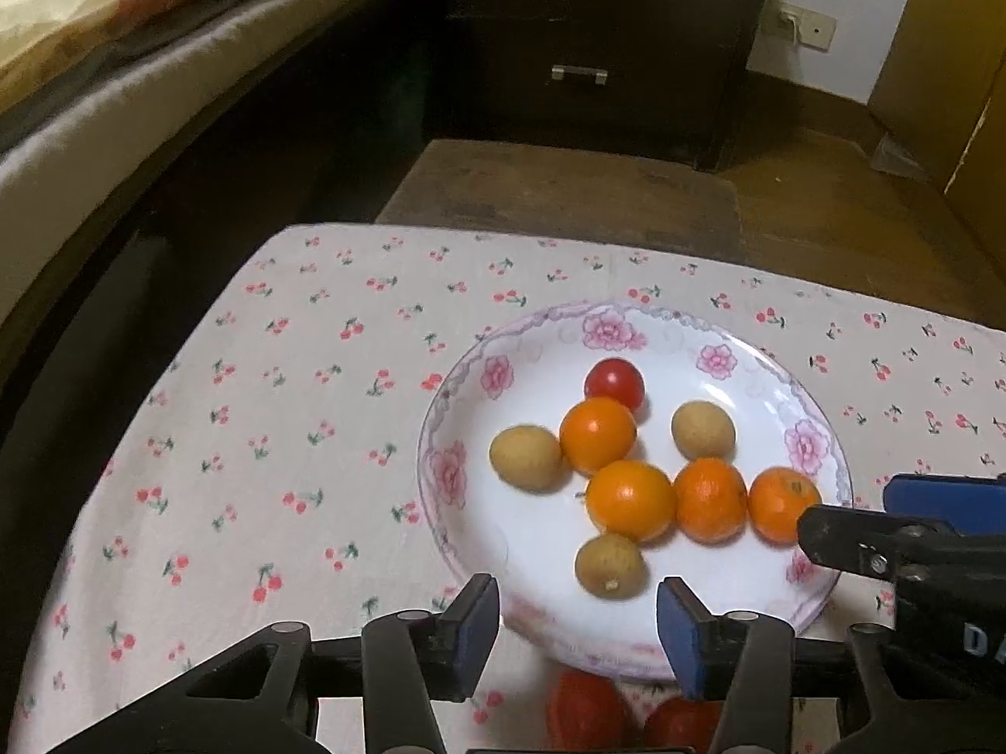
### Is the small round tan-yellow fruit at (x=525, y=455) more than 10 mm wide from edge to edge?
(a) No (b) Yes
(b)

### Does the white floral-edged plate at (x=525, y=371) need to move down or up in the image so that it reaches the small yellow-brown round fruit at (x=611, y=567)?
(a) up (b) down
(b)

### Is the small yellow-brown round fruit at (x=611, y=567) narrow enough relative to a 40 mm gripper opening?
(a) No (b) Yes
(b)

